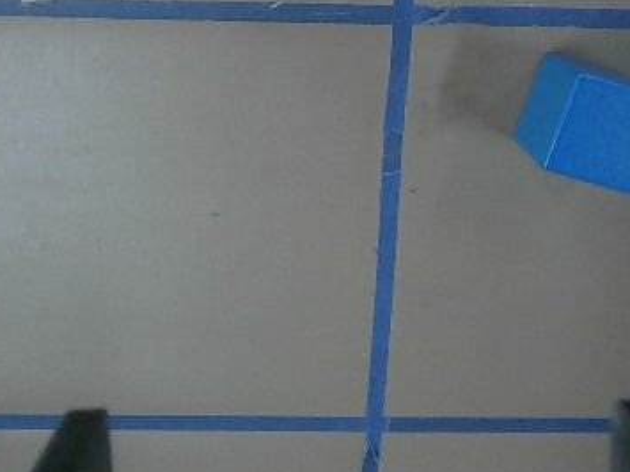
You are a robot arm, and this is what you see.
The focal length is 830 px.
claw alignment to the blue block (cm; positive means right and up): [12.5, 3.3]
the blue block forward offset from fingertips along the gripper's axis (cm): 22.6
